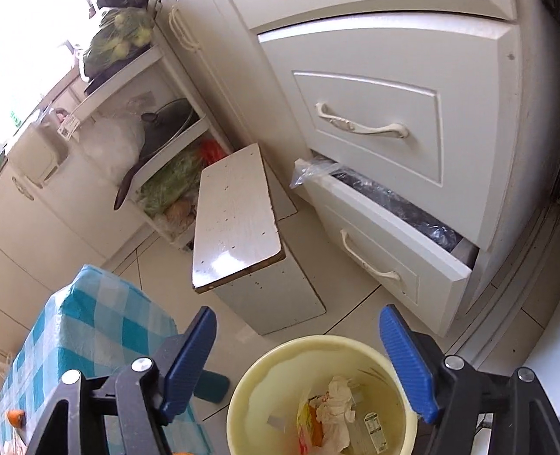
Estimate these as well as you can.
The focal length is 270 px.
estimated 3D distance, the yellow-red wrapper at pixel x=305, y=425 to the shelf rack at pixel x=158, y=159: 75.6cm
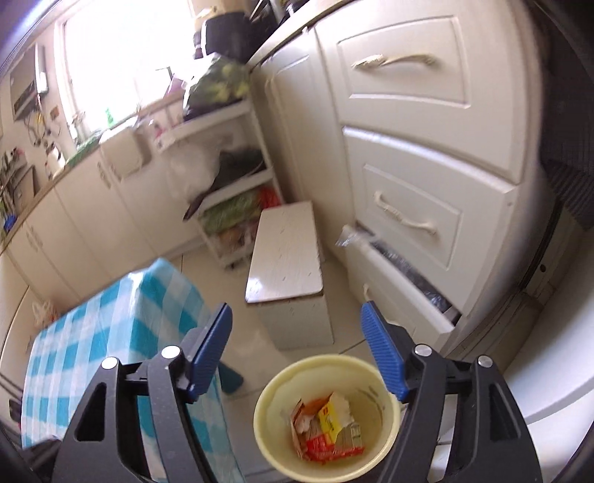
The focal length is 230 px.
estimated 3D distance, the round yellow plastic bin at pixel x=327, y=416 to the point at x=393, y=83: 55.9cm
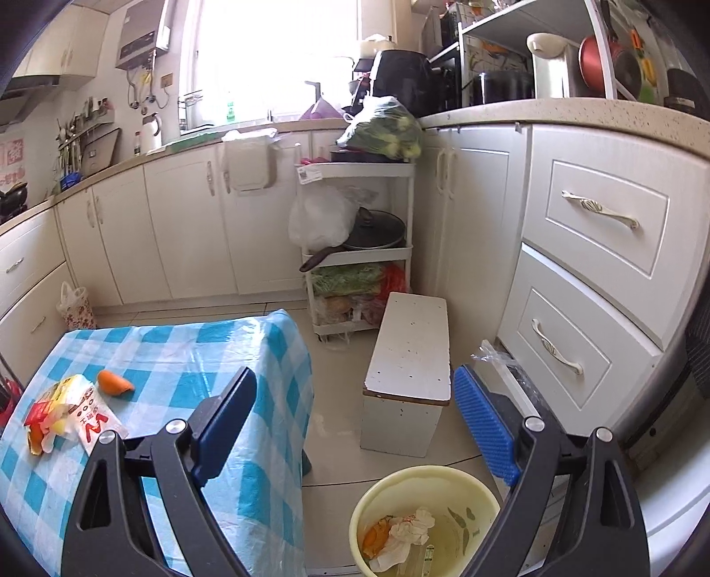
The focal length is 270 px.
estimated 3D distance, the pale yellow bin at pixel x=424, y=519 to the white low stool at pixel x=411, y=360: 33.6cm
